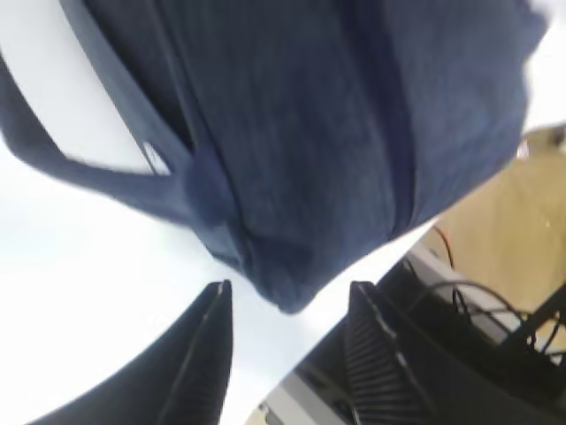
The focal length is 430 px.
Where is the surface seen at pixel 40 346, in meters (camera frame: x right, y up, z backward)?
(-0.156, -0.095, -0.281)

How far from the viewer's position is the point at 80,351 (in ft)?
0.946

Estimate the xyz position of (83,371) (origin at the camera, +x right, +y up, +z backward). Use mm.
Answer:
(-132, -114, -290)

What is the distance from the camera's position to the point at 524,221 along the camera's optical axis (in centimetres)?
128.7

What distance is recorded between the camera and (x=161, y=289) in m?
0.299

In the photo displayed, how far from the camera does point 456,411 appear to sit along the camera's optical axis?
6.3cm

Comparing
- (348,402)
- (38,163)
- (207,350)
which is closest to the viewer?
(207,350)

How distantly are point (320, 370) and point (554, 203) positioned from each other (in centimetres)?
99.3

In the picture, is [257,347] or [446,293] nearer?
[257,347]

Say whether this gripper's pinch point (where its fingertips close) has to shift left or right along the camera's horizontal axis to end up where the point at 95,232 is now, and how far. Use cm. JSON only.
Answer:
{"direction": "left", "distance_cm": 12.4}

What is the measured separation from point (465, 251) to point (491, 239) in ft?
0.301

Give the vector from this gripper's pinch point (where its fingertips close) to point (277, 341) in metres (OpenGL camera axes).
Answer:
(-0.007, -0.075, -0.205)

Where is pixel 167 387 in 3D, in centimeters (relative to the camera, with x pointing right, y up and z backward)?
(-1.8, -3.0, -7.0)

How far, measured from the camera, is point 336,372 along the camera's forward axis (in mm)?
698

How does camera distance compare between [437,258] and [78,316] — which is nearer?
[78,316]

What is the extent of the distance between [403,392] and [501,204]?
1329mm

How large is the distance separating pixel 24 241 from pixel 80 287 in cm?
4.4

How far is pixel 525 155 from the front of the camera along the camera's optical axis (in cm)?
126.8

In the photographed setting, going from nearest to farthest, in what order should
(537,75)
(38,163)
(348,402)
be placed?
(38,163)
(537,75)
(348,402)

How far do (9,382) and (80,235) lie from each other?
102mm

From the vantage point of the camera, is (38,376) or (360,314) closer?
(360,314)

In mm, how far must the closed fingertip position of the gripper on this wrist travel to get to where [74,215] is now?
210

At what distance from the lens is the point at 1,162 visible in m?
0.266

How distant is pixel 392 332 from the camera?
8.9 centimetres

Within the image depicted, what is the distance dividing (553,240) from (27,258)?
1.437 m

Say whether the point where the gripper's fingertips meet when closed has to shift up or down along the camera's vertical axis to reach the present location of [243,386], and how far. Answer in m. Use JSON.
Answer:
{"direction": "down", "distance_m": 0.106}

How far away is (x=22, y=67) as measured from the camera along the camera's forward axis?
26.3 cm
